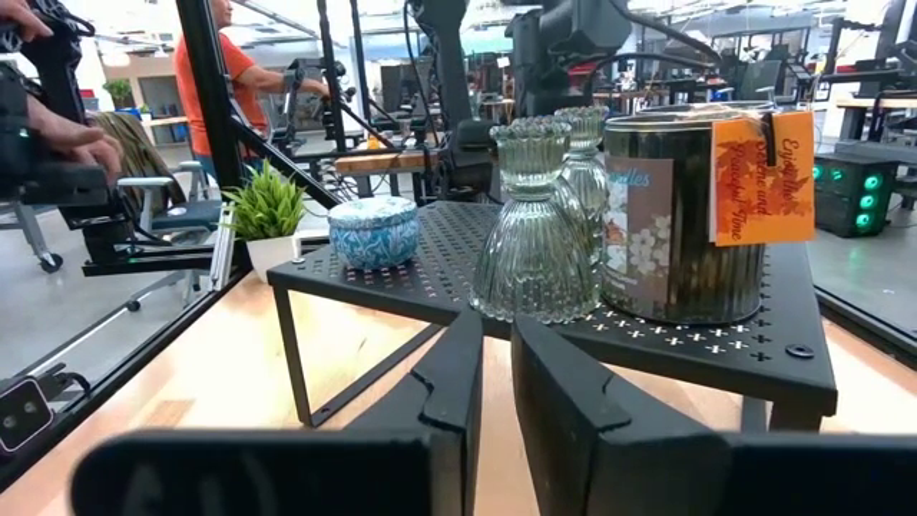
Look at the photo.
- the orange tag width, estimated: 4 cm.
- sensor-to-orange tag distance: 18 cm.
